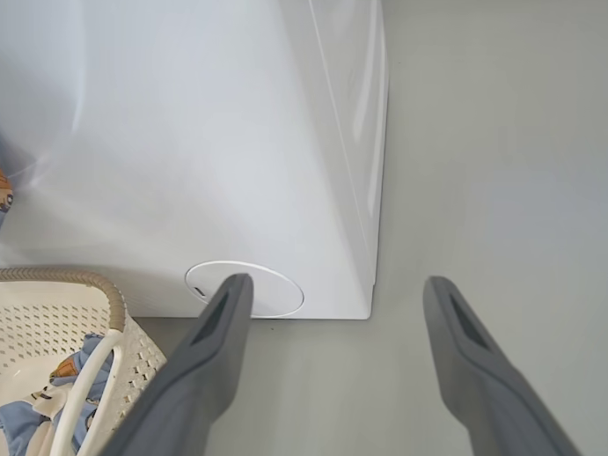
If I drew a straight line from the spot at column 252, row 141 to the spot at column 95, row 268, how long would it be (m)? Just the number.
0.240
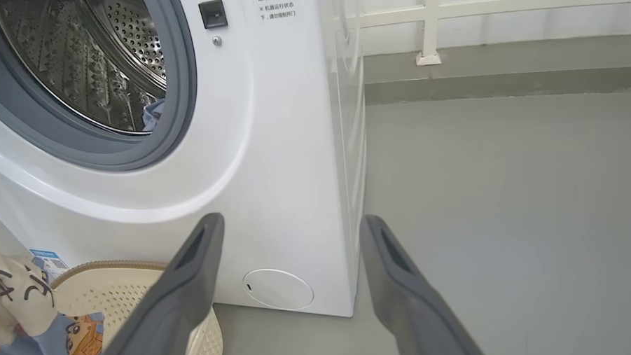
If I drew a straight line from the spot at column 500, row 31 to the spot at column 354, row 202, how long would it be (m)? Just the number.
0.892
